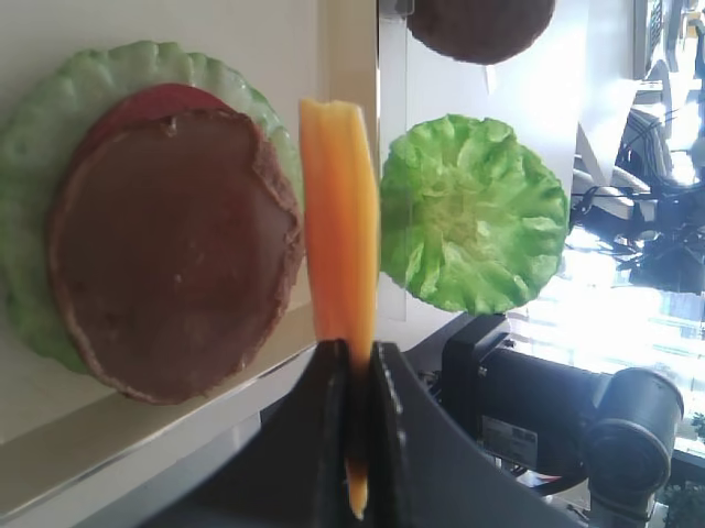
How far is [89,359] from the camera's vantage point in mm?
149

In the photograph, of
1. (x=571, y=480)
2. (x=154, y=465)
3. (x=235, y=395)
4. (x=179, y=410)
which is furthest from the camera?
(x=571, y=480)

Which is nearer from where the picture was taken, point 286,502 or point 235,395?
point 286,502

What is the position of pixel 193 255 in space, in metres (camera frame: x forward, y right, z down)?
(0.165, -0.049, 0.005)

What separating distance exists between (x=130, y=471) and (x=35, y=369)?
6.5 centimetres

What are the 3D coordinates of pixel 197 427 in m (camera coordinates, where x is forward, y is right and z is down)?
(0.240, -0.069, 0.082)

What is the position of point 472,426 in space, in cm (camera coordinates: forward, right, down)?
(48.2, 10.5, 16.5)

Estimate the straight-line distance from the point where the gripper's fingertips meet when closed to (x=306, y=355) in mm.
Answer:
172

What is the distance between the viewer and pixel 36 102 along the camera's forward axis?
0.496 ft

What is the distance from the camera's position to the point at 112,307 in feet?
0.490

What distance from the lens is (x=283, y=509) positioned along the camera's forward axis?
61 mm

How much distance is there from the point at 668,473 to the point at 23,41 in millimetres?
456

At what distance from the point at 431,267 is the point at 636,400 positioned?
224 mm

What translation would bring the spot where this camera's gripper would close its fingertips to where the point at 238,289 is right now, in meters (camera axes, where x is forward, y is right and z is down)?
(0.059, -0.040, -0.012)

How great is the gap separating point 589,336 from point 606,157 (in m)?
2.972

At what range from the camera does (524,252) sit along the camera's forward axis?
0.297m

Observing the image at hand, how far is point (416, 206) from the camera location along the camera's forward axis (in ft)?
1.049

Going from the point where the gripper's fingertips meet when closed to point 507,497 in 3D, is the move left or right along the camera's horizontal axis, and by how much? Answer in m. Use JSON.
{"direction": "right", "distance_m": 0.017}

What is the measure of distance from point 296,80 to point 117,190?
0.126 meters

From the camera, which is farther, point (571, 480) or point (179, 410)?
point (571, 480)

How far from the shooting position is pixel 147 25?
0.628ft

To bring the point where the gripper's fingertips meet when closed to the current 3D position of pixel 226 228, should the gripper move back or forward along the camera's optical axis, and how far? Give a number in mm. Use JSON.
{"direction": "forward", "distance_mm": 52}

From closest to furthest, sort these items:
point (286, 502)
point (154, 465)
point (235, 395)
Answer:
point (286, 502) → point (154, 465) → point (235, 395)

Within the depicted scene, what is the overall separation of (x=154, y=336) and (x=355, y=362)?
8.0 centimetres

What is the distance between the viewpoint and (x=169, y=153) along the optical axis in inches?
6.07

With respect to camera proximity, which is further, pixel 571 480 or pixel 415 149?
pixel 571 480

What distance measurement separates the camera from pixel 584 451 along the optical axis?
42.2cm
